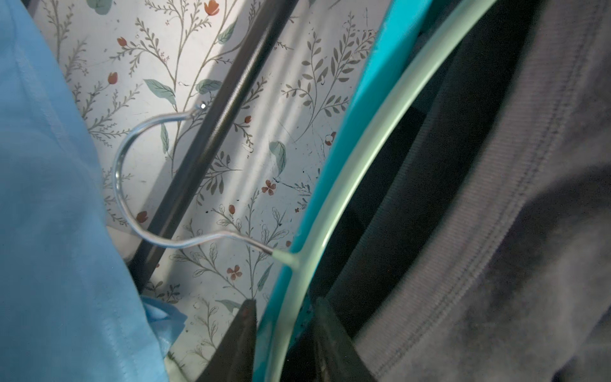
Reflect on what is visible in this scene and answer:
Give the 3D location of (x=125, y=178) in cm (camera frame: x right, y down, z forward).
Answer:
(-14.1, -0.9, 18.4)

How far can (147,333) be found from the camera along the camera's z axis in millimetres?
146

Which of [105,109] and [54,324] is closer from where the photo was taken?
[54,324]

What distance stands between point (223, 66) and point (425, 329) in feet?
0.65

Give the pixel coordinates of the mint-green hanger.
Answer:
(331,204)

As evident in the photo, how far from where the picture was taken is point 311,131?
0.586 ft

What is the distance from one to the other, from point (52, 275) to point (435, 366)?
7.91 inches

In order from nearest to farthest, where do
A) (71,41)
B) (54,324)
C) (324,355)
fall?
1. (324,355)
2. (54,324)
3. (71,41)

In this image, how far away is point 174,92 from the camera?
0.17m

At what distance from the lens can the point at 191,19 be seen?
0.16m

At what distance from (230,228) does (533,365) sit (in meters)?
0.18

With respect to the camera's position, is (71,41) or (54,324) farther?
(71,41)

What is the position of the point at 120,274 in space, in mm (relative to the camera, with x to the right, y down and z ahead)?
(-117, 55, 146)

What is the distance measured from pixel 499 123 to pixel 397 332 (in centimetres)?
8.4

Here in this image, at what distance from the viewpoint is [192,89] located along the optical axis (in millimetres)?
172

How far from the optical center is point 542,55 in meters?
0.07

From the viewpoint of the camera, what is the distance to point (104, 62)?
168 millimetres

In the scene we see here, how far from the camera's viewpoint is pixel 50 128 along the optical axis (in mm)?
153
